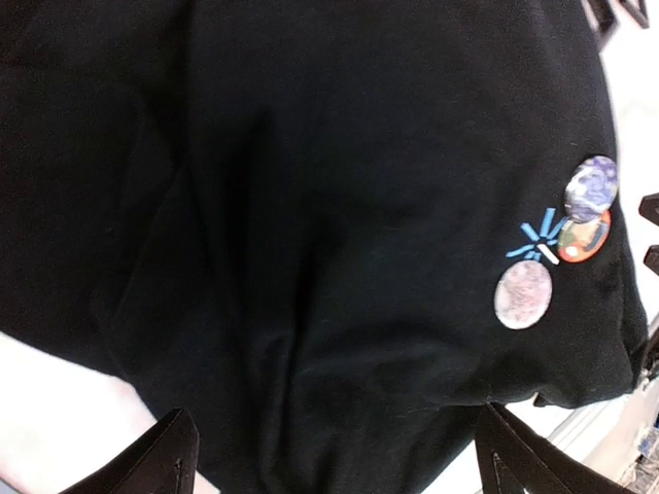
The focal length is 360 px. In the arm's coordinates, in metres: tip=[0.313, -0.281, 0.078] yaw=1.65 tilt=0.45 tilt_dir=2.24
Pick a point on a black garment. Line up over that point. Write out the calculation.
Black garment: pixel (266, 201)
Going straight down, the gripper lands at: (281, 352)
Error right in the picture ≈ -0.003 m
Error up in the picture ≈ 0.060 m
Picture right, in the arm's axes = (cos(yaw), sin(yaw)) = (cos(1.65), sin(1.65)) = (-0.079, 0.997)
Picture up, in the arm's axes = (-sin(yaw), cos(yaw)) = (-0.997, -0.079)
Move = error right · picture right + error up · picture up = -0.003 · (-0.079, 0.997) + 0.060 · (-0.997, -0.079) = (-0.060, -0.008) m
Goal = tip + move = (0.313, -0.281) + (-0.060, -0.008) = (0.253, -0.289) m
Length of the move = √((-0.060)² + (-0.008)²) = 0.061 m
Lined up before the move (within 0.02 m)? 0.061 ≥ 0.02, so no
